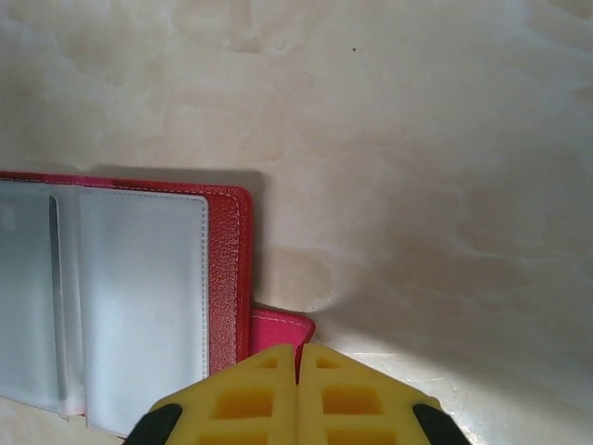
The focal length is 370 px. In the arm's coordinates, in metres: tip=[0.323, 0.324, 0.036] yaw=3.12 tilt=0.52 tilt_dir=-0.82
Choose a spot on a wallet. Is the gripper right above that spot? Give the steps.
Wallet: pixel (126, 273)
Spot straight below the gripper: (327, 330)
Offset right in the picture ≈ -0.074 m
Offset up in the picture ≈ 0.015 m
Picture right, in the arm's axes = (cos(yaw), sin(yaw)) = (cos(3.12), sin(3.12)) = (-1.000, 0.022)
Picture up, in the arm's axes = (-sin(yaw), cos(yaw)) = (-0.022, -1.000)
Move = offset right * picture right + offset up * picture up = -0.074 * (-1.000, 0.022) + 0.015 * (-0.022, -1.000) = (0.074, -0.017) m
New position = tip + move = (0.323, 0.324) + (0.074, -0.017) = (0.397, 0.307) m
Distance to move = sqrt(0.074^2 + (-0.017)^2) = 0.076 m
Lined up (within 0.02 m)? 0.076 >= 0.02, so no
